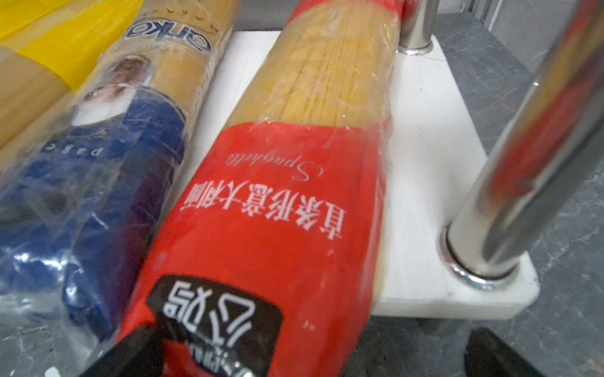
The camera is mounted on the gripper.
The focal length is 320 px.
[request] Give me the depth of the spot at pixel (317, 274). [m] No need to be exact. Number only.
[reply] 0.09
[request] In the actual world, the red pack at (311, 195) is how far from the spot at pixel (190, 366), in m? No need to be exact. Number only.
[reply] 0.05
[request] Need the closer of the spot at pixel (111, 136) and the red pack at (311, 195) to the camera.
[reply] red pack at (311, 195)
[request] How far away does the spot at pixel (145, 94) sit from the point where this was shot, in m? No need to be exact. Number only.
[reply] 0.15
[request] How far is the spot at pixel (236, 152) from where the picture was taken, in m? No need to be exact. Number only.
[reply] 0.11
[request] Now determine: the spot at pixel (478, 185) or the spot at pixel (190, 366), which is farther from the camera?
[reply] spot at pixel (478, 185)
